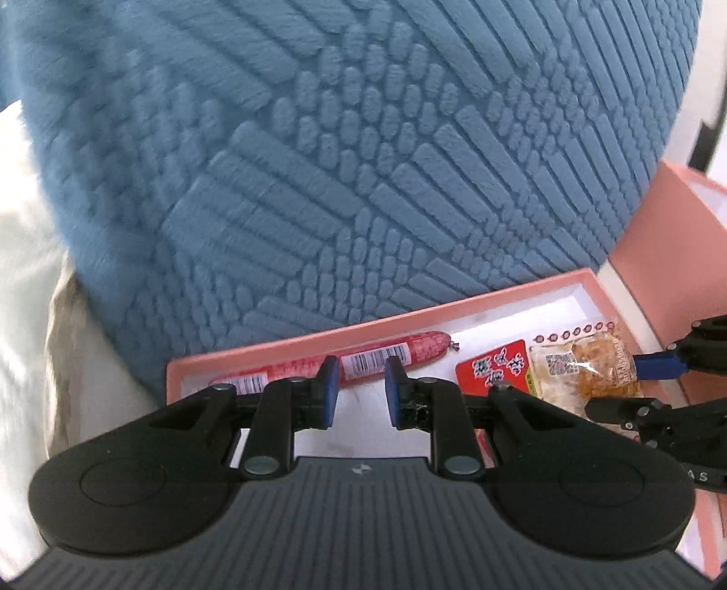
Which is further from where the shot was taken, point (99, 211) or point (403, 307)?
point (403, 307)

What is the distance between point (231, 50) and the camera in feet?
0.225

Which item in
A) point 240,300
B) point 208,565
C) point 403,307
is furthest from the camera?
point 403,307

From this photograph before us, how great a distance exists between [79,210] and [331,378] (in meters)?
0.105

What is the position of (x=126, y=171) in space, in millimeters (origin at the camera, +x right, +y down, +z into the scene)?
(-72, -37, 81)

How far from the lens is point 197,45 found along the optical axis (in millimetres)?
63

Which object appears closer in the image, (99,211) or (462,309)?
(99,211)

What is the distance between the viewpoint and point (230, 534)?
0.133ft

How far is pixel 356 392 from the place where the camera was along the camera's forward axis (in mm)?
186

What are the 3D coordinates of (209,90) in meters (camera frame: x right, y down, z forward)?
(-0.042, -0.056, 0.075)

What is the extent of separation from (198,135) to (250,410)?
0.083 m

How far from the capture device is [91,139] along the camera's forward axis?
67 millimetres

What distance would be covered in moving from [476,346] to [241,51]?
0.652 ft

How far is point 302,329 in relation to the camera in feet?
0.605

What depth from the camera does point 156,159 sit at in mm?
84

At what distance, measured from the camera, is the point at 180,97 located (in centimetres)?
7.3

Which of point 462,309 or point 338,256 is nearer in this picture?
point 338,256

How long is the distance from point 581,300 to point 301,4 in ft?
0.896

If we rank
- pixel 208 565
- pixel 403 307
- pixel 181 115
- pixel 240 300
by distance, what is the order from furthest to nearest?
pixel 403 307, pixel 240 300, pixel 181 115, pixel 208 565

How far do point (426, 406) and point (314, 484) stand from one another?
0.057 metres

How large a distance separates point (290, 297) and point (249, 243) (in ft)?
0.135

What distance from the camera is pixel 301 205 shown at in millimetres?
124

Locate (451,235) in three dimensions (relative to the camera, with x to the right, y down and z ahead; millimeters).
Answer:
(45, -29, 170)
